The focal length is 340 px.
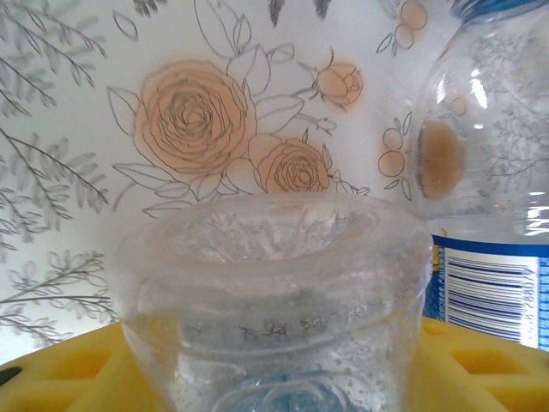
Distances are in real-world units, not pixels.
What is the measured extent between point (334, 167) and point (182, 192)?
0.193 feet

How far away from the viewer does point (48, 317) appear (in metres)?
0.107

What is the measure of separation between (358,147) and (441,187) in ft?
0.148

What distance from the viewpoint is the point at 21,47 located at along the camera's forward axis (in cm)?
9.9

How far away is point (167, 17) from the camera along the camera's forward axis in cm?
11.0

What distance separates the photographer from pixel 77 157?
106mm

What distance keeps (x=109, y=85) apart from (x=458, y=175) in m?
0.144

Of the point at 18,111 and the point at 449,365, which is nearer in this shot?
the point at 449,365

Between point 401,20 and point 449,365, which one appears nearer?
point 449,365

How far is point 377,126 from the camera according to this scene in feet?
0.445

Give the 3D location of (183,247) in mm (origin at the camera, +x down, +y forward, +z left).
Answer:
(13, 108, 30)

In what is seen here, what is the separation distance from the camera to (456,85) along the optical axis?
145 millimetres

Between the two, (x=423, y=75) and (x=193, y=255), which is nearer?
(x=193, y=255)

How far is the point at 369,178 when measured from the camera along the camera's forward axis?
0.137m

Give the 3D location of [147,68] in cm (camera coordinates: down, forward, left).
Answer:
(-4.6, 10.9, 4.3)

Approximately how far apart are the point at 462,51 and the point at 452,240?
0.091 meters

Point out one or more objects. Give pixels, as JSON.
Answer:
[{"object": "clear bottle", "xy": [274, 283]}]

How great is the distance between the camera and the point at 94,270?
11.0 centimetres
